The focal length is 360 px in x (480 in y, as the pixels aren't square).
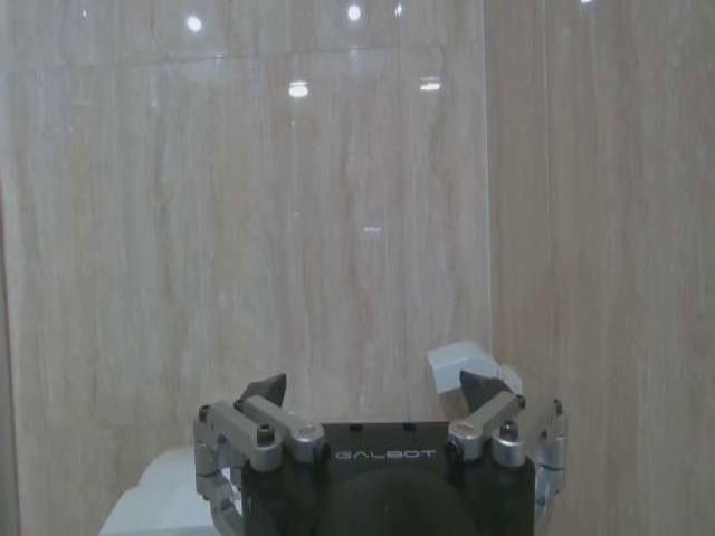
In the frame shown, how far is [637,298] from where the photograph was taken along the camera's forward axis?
1.199 feet

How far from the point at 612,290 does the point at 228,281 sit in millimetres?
685

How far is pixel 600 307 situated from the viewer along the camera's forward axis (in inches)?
16.58

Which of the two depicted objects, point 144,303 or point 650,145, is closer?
point 650,145

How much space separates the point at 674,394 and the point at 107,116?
101.2 centimetres

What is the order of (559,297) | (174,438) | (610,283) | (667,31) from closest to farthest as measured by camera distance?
(667,31)
(610,283)
(559,297)
(174,438)

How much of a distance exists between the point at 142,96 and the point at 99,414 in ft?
1.723

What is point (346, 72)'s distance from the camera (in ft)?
2.554

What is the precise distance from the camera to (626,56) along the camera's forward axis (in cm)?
37.4

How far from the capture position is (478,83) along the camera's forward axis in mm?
777

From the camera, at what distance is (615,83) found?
39.0 cm

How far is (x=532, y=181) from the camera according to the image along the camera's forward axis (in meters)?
0.585

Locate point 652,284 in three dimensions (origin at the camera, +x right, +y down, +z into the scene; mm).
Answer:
(277, 9, 344)

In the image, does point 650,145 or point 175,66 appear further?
point 175,66

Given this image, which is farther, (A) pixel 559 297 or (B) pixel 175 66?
(B) pixel 175 66

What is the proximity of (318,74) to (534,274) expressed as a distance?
529 millimetres

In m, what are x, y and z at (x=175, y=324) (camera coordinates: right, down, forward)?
(-0.406, 0.086, 0.778)

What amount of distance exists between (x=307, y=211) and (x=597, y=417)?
1.908ft

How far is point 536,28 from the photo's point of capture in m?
0.557

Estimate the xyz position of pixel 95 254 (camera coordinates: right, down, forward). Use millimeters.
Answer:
(-585, -28, 781)

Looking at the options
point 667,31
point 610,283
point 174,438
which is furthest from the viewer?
point 174,438

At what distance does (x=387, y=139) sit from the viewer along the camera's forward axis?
30.79 inches

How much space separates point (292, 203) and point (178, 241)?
0.840ft
